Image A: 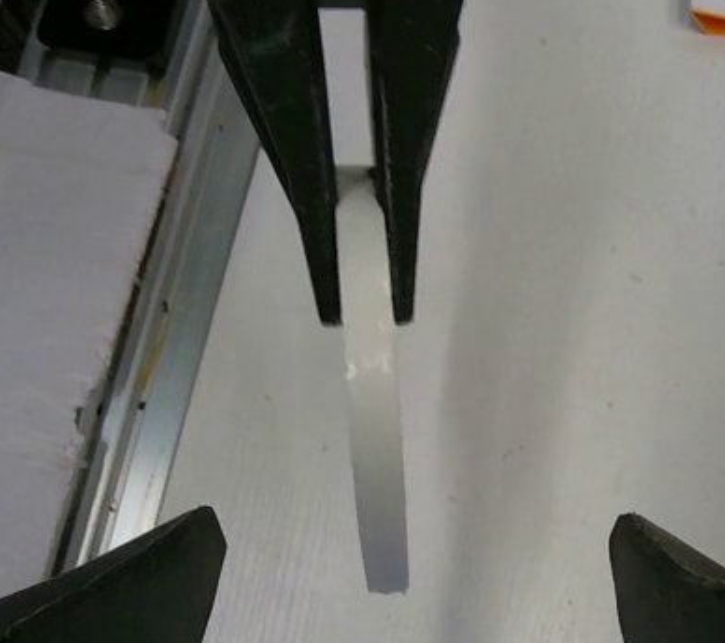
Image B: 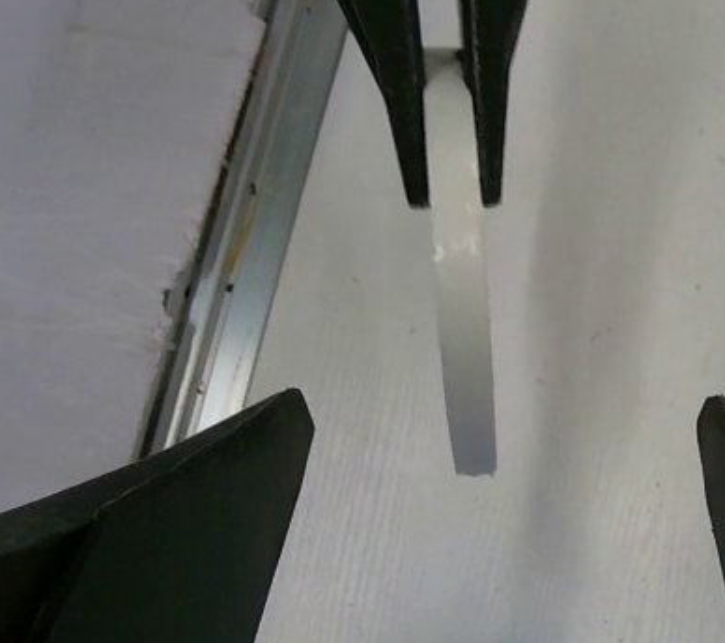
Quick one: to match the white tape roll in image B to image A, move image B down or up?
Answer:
down
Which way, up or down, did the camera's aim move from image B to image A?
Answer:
up
